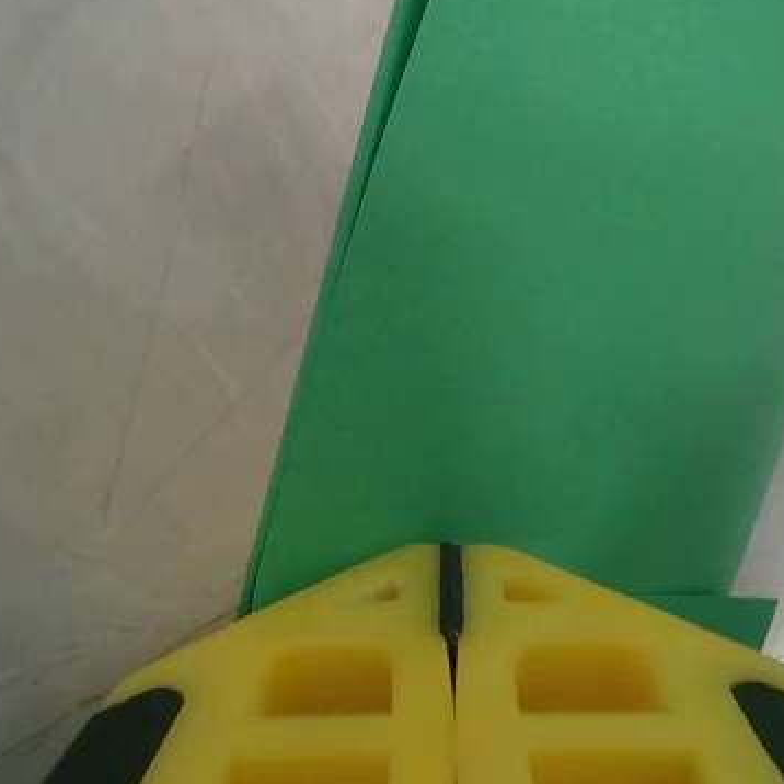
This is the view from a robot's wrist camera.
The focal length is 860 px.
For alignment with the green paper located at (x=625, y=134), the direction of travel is right.
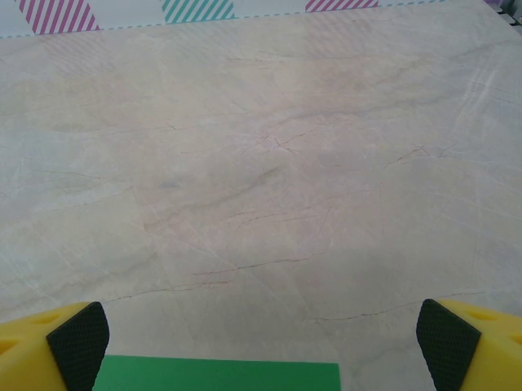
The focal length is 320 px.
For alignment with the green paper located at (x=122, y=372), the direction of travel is left.
